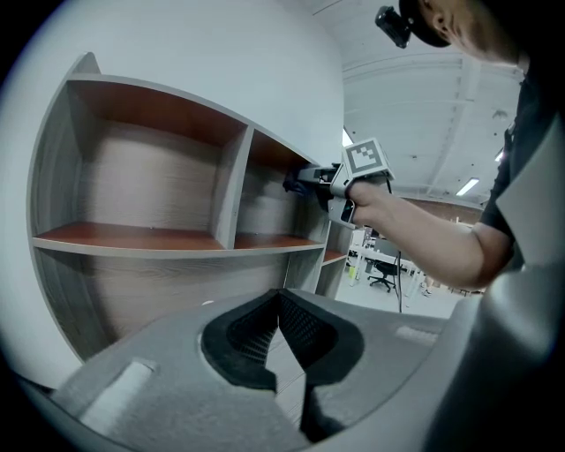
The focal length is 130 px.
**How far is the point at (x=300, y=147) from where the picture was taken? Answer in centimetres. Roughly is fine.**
47 centimetres

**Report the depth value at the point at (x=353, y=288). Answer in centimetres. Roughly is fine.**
236 centimetres

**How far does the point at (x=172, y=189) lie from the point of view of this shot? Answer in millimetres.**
229 millimetres

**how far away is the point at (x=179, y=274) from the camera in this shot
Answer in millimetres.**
261 millimetres

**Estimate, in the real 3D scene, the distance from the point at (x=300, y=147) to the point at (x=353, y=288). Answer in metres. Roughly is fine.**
2.84 metres

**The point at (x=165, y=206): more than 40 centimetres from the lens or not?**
no

